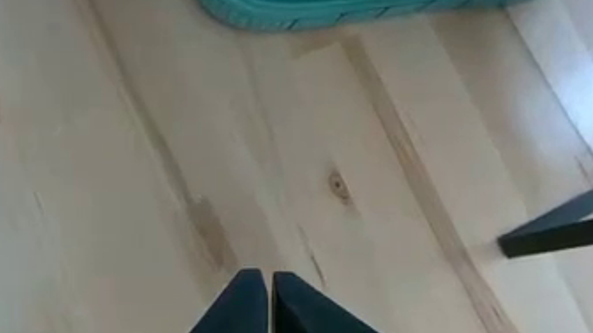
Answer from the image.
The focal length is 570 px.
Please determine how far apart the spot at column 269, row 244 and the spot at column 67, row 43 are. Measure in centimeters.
~13.2 centimetres
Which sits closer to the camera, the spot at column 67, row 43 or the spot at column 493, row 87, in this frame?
the spot at column 67, row 43
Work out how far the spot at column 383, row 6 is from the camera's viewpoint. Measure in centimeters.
~30.3 centimetres
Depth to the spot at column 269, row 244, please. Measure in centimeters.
~26.6 centimetres
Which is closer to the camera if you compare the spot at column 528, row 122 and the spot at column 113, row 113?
the spot at column 113, row 113
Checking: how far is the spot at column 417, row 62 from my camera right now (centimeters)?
~32.0 centimetres
